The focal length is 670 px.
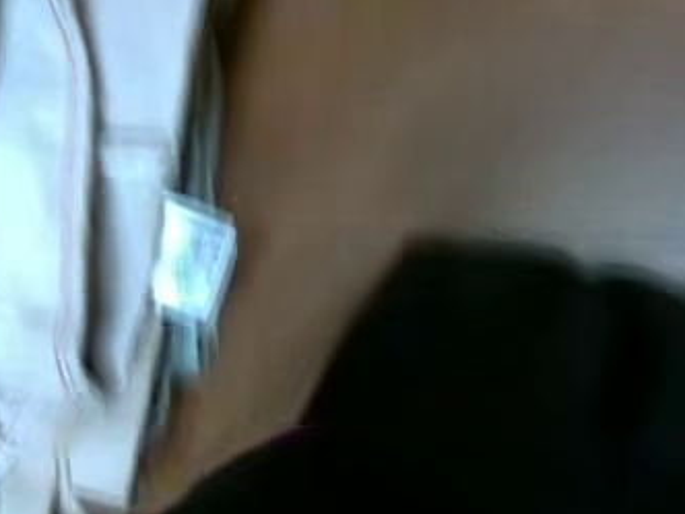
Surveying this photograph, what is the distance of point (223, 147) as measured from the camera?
0.31m

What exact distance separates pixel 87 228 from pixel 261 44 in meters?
0.13

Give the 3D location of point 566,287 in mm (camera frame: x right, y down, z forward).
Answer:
(83, 12, 262)

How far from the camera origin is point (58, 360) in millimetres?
214

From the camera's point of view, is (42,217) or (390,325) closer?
(42,217)

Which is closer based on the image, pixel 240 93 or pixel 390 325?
pixel 390 325

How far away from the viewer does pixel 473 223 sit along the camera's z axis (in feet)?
0.92

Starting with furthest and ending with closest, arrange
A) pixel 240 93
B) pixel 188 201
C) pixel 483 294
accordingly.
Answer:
pixel 240 93, pixel 483 294, pixel 188 201

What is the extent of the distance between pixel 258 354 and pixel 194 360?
3.0 cm

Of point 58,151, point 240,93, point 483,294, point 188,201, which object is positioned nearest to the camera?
point 58,151

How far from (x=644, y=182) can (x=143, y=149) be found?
186mm

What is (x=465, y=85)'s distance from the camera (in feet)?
0.93

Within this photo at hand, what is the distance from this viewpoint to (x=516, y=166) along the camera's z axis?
0.28m

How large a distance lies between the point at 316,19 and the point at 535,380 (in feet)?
0.58

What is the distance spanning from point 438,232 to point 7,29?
0.18 m

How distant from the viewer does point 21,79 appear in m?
0.21

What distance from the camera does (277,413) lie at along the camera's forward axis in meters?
0.29

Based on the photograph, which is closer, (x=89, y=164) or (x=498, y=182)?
(x=89, y=164)

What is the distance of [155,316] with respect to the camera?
242 mm

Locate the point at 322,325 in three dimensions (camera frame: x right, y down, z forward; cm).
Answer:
(-0.9, 2.9, 28.9)

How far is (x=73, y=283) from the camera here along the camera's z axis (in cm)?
21.3

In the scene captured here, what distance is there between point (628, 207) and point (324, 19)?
0.486 feet

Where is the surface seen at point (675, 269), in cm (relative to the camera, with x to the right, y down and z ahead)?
(12.3, 0.5, 26.1)
